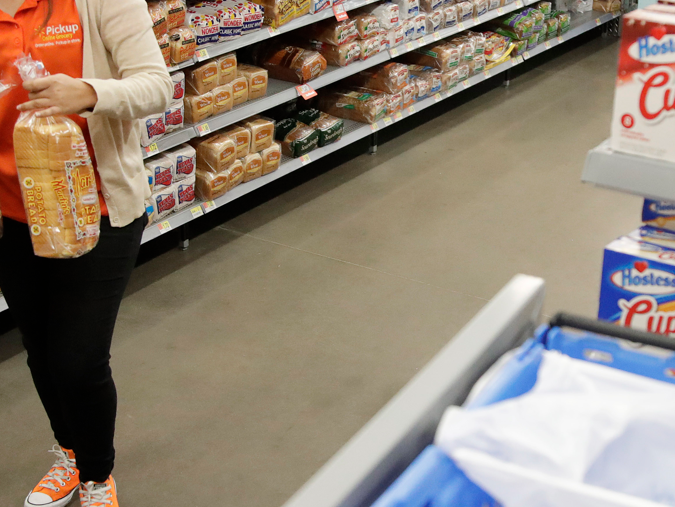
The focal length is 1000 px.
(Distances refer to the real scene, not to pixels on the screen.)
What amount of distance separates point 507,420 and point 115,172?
1.52 meters

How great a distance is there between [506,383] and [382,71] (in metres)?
4.39

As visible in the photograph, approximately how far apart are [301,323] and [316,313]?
0.29ft

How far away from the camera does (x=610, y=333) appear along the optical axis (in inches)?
49.6

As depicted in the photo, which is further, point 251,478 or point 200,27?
point 200,27

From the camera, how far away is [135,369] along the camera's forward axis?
3543mm

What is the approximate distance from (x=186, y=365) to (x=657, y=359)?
255 centimetres

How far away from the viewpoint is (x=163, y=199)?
4108mm

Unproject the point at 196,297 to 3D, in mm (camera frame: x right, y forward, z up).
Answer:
(-558, 4012, -170)

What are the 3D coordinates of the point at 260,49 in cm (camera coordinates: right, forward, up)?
(-38, 493, 101)

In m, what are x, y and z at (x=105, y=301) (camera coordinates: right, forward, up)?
(-0.55, 2.40, -0.11)

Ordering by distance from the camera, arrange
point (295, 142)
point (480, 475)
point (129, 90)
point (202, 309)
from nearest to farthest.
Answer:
point (480, 475) < point (129, 90) < point (202, 309) < point (295, 142)

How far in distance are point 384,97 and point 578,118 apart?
1.36m

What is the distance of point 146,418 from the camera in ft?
10.8

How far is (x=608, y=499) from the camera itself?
0.87 metres

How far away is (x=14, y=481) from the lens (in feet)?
9.94

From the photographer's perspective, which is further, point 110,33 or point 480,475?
point 110,33

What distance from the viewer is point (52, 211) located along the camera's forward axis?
2.15m

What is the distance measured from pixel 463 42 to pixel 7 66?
4087mm

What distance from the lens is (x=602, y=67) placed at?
694 cm

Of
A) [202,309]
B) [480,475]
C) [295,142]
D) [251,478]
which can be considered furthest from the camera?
[295,142]

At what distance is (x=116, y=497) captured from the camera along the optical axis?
282 centimetres

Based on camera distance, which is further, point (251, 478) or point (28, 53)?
point (251, 478)
